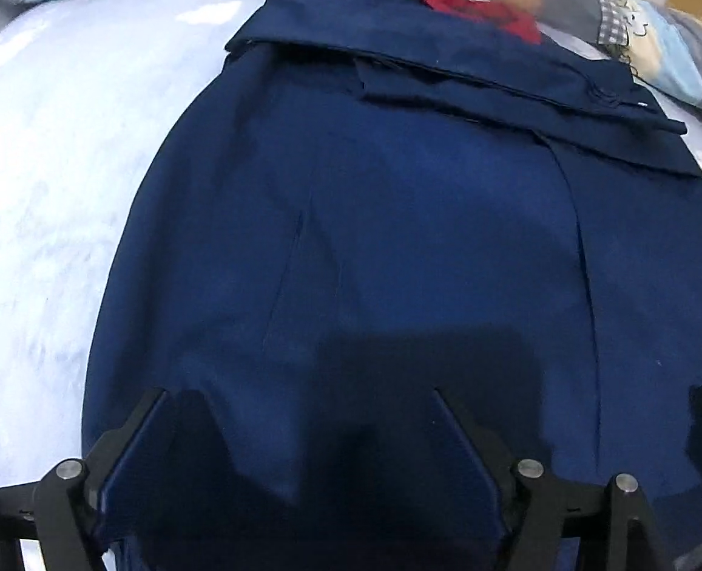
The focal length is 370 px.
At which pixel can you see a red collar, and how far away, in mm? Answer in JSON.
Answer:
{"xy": [482, 10], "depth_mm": 393}

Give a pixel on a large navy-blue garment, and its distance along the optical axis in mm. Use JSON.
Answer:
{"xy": [409, 234], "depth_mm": 175}

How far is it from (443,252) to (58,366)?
19.9cm

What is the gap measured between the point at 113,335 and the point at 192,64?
0.245m

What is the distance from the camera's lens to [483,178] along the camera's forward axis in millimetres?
201

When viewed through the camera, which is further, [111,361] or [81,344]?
[81,344]

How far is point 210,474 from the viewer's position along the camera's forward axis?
11.9 cm

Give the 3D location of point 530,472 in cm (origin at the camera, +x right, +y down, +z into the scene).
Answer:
(4.3, 4.3, 7.1)

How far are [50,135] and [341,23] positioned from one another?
25.6cm

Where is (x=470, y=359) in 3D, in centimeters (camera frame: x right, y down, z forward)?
(5.1, 3.1, 15.0)

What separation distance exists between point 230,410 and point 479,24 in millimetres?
448

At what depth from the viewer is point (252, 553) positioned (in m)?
0.108

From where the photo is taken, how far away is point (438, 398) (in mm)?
105

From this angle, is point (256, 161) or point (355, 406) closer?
point (355, 406)

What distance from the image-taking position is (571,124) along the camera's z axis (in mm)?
257

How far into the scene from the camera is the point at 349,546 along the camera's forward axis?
114mm

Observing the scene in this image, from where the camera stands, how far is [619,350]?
0.540ft

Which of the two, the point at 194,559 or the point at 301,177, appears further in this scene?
the point at 301,177

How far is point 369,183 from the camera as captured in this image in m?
0.186
